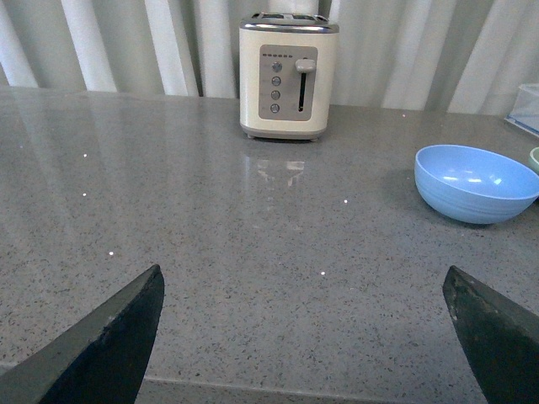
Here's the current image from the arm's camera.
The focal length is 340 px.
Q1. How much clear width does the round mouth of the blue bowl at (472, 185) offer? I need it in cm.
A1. 12.7 cm

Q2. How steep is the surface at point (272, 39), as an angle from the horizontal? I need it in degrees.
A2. 88°

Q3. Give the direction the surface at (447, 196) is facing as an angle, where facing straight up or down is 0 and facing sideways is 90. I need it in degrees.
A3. 73°

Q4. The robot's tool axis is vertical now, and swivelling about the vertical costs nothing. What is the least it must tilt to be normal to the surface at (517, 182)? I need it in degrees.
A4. 67°

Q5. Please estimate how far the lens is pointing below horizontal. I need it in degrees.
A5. 31°

